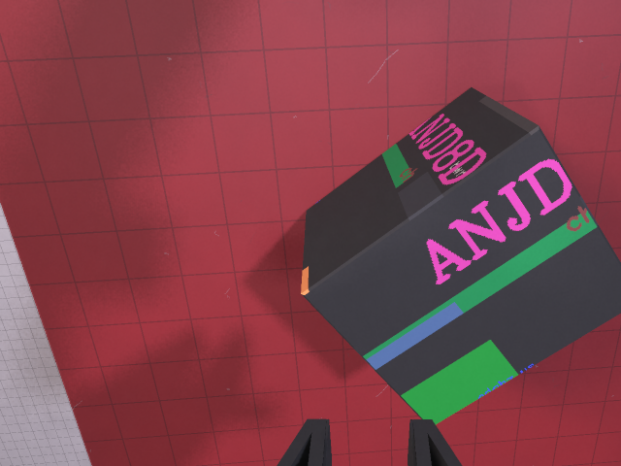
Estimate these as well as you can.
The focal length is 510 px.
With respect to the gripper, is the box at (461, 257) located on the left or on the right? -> Right
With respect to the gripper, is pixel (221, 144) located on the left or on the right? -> Left
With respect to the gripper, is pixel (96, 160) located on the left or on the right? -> Left
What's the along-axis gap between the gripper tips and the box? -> Around 0.067 meters
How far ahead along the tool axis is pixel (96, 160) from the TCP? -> Around 0.132 meters
